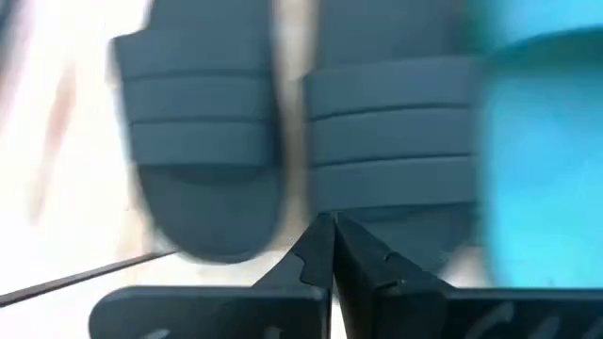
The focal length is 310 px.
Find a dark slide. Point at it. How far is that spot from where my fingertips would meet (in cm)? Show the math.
Where the fingertips would meet: at (332, 223), depth ≈ 10.9 cm
Dark slide: at (392, 79), depth ≈ 13.4 cm
Forward = object depth − fingertip depth = 13.4 − 10.9 = 2.5 cm
Right of the fingertips ≈ 2.9 cm
Down from the fingertips ≈ -5.9 cm
Straight-line distance = √(forward² + right² + down²) = √(2.5² + 2.9² + (-5.9)²) = 7.0 cm
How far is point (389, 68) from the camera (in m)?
0.134
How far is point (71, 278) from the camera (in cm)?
25.2
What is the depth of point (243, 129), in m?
0.156
